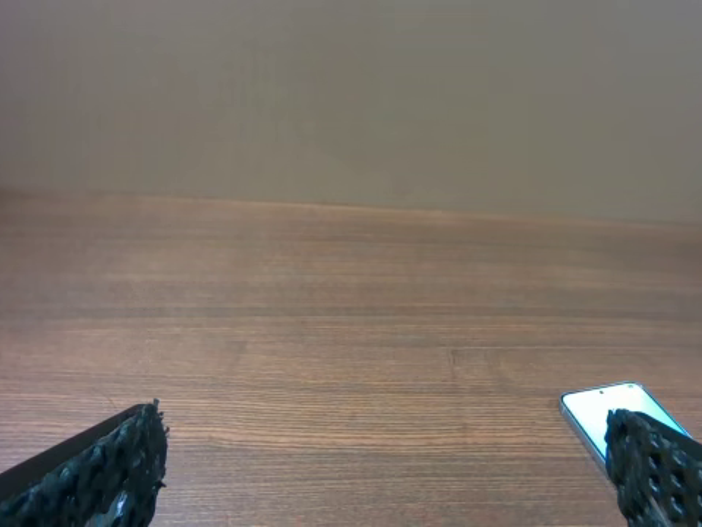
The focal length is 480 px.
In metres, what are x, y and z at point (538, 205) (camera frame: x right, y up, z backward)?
(0.253, 0.078, -0.617)

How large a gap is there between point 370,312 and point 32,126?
48.1 centimetres

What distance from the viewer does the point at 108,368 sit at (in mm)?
362

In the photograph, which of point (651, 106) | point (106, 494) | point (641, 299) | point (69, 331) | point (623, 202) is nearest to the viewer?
point (106, 494)

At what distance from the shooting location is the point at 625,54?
0.52m

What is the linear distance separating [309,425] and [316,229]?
0.975 feet

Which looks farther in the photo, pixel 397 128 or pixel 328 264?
pixel 397 128

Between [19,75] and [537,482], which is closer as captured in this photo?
[537,482]

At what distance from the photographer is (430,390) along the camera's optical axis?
34.1 cm

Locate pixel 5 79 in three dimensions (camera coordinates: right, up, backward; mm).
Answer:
(-391, 209, -575)

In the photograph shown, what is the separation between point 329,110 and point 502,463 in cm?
43.4

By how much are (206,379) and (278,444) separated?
0.08 metres

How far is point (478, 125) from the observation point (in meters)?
0.57

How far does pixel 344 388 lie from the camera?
1.125 feet

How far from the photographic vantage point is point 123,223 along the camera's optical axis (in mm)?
572

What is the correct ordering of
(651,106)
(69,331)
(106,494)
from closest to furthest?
(106,494)
(69,331)
(651,106)

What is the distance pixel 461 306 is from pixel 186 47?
414mm

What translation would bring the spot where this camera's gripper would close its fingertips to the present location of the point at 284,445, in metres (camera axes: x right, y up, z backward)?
(-0.049, -0.079, -0.205)

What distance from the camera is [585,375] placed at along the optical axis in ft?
1.16

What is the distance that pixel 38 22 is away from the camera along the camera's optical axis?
54.2 cm

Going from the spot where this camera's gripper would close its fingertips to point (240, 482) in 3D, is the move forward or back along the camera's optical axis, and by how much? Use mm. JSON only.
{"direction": "forward", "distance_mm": 182}

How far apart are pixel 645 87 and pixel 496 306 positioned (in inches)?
13.57

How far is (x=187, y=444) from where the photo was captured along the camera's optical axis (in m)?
0.30

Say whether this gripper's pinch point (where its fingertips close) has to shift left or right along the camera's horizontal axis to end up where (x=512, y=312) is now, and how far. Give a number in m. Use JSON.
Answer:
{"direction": "right", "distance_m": 0.142}

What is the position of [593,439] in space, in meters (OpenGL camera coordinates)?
(0.158, -0.115, -0.294)

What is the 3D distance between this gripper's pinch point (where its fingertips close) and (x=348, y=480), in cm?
20.5

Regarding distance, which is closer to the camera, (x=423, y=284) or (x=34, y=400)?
(x=34, y=400)
